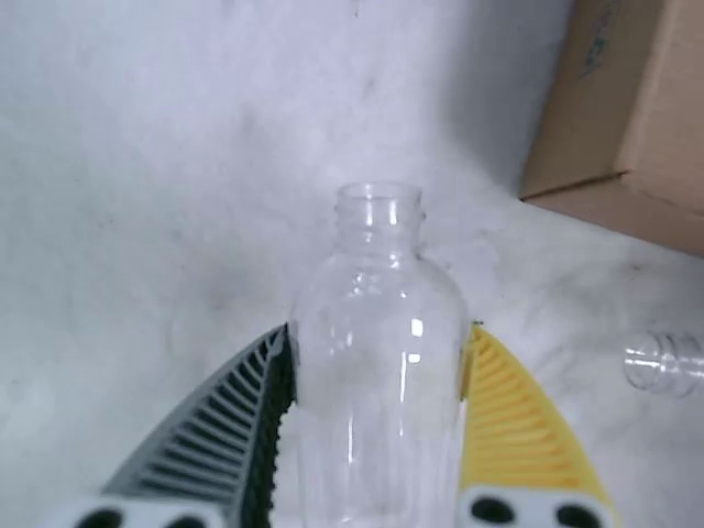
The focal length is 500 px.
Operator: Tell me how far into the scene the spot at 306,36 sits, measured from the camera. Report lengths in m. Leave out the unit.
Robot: 0.156
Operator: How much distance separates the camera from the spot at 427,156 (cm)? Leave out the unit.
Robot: 15.8
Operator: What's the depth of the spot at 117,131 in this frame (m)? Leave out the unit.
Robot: 0.153
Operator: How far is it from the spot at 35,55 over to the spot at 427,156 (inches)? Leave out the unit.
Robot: 4.9
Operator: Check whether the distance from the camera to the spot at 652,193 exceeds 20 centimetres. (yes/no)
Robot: no
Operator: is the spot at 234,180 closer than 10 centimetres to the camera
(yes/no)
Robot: no
